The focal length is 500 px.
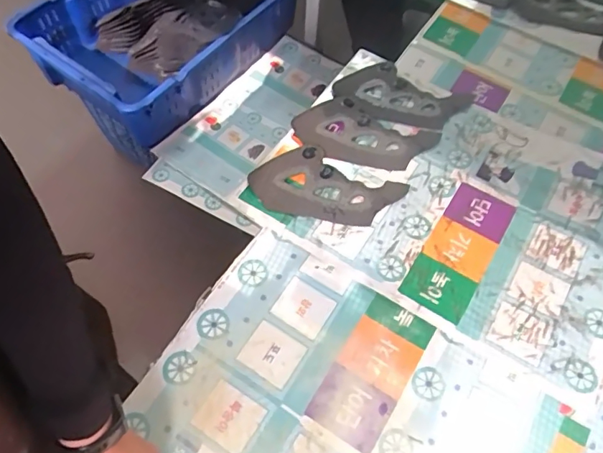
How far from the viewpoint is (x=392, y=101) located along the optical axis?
843mm

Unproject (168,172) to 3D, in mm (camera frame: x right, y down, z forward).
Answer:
(-317, -127, 1191)

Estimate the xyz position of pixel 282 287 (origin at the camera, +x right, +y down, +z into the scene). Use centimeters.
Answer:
(-2.5, 8.1, 66.5)

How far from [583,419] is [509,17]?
785mm

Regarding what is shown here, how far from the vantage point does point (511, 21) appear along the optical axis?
100.9 centimetres

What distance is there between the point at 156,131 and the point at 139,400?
2.547 ft

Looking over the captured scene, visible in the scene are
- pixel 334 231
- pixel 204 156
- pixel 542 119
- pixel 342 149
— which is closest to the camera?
pixel 334 231

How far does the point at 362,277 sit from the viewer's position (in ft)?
2.205

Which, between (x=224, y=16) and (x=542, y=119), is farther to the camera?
(x=224, y=16)

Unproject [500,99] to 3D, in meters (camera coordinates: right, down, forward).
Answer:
(0.349, -0.222, 0.875)

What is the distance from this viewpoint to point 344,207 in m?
0.731

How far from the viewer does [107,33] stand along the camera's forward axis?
1.405m

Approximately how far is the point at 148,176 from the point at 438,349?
82.7 centimetres

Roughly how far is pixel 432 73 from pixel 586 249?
1.290 feet

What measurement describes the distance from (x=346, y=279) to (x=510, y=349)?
0.736 ft

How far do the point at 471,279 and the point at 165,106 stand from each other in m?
0.841

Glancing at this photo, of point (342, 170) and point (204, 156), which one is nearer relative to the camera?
point (342, 170)

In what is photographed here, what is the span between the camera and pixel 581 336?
647 millimetres

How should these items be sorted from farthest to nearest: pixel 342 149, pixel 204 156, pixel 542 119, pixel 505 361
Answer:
1. pixel 204 156
2. pixel 542 119
3. pixel 342 149
4. pixel 505 361

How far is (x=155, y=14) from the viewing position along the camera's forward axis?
1457 mm

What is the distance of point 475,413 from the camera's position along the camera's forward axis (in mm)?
598

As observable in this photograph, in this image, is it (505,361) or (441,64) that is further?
(441,64)

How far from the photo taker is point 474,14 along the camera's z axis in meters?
1.042
